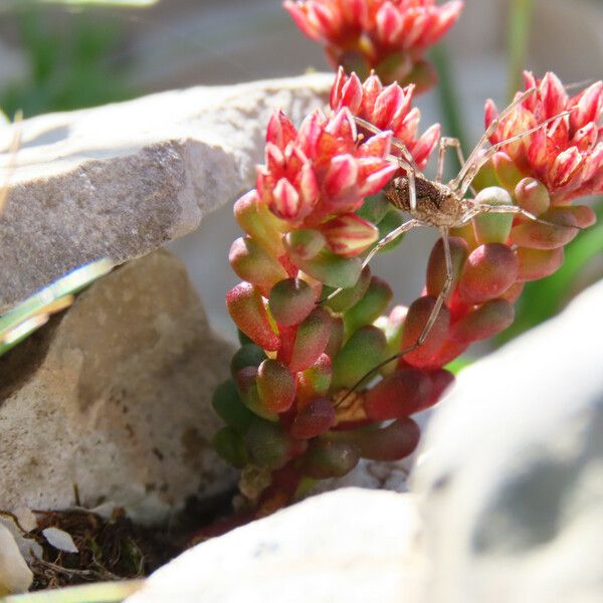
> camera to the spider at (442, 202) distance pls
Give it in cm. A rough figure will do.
15 centimetres
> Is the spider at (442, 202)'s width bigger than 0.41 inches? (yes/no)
Yes
